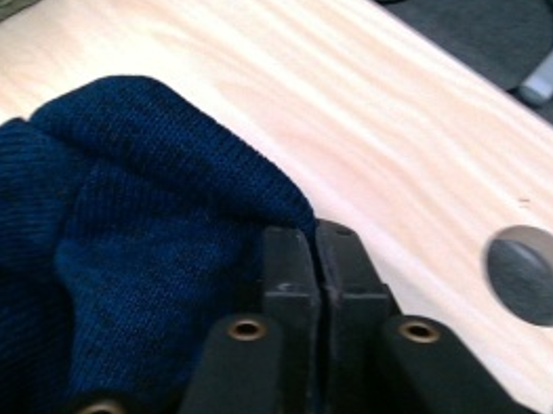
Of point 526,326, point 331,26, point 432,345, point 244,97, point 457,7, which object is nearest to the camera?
point 432,345

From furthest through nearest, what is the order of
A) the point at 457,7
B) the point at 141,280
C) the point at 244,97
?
1. the point at 457,7
2. the point at 244,97
3. the point at 141,280

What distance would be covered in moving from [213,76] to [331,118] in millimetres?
68

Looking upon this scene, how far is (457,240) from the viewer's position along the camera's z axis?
0.730 ft

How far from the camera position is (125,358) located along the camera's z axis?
0.157 m

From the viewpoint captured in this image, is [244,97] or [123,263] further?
[244,97]

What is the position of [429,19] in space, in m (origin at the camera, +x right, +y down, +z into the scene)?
(0.421, -0.514, 1.286)

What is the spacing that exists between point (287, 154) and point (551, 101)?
1216 mm

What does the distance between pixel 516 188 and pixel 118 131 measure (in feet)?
0.645

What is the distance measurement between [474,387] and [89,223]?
0.501 ft

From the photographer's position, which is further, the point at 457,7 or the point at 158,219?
the point at 457,7

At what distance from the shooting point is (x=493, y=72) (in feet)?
4.005

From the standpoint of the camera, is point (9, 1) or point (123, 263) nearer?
point (123, 263)

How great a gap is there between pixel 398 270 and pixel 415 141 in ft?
0.242

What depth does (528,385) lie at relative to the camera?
196 mm

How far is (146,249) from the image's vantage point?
17.3 centimetres

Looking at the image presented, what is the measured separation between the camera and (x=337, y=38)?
27.2 cm

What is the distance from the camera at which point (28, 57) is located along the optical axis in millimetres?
243

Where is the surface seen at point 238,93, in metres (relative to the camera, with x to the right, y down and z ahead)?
(-0.020, -0.061, 0.246)

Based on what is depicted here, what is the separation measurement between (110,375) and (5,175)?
8.4 cm

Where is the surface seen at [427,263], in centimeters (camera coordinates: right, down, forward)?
(7.1, 2.7, 21.5)

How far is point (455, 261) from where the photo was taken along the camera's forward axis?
0.713 ft

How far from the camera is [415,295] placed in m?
0.208
